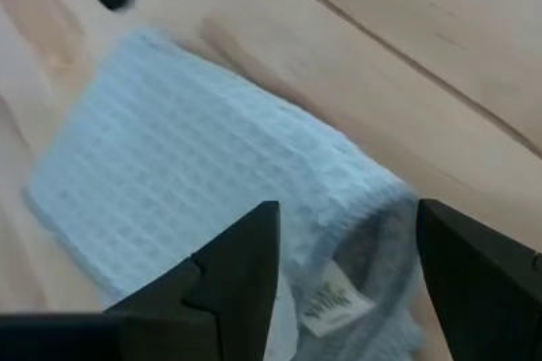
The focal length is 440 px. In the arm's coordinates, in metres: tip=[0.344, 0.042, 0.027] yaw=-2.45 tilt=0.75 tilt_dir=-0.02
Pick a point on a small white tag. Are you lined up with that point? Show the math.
Small white tag: pixel (340, 305)
Spot straight below the gripper: (369, 225)
Gap right in the image ≈ -0.015 m
Gap up in the image ≈ -0.024 m
Image right, in the arm's axes = (cos(yaw), sin(yaw)) = (cos(-2.45), sin(-2.45)) = (-0.770, -0.638)
Image up, in the arm's axes = (-sin(yaw), cos(yaw)) = (0.638, -0.770)
Move = gap right × image right + gap up × image up = -0.015 × (-0.770, -0.638) + (-0.024) × (0.638, -0.770) = (-0.004, 0.028) m
Target = tip + move = (0.344, 0.042) + (-0.004, 0.028) = (0.340, 0.070) m
Distance to move = √((-0.004)² + 0.028²) = 0.028 m
Lined up (within 0.02 m)? 0.028 ≥ 0.02, so no
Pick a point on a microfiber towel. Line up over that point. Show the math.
Microfiber towel: pixel (181, 146)
Spot straight below the gripper: (369, 225)
Gap right in the image ≈ -0.076 m
Gap up in the image ≈ 0.025 m
Image right, in the arm's axes = (cos(yaw), sin(yaw)) = (cos(-2.45), sin(-2.45)) = (-0.770, -0.638)
Image up, in the arm's axes = (-sin(yaw), cos(yaw)) = (0.638, -0.770)
Move = gap right × image right + gap up × image up = -0.076 × (-0.770, -0.638) + 0.025 × (0.638, -0.770) = (0.074, 0.029) m
Target = tip + move = (0.344, 0.042) + (0.074, 0.029) = (0.418, 0.071) m
Distance to move = √(0.074² + 0.029²) = 0.079 m
Lined up before the move (within 0.02 m)? 0.079 ≥ 0.02, so no
